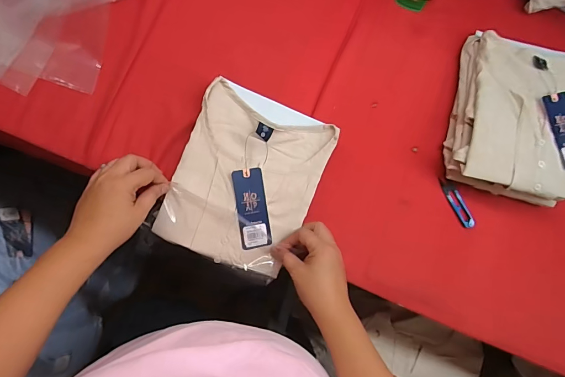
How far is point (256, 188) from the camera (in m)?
0.522
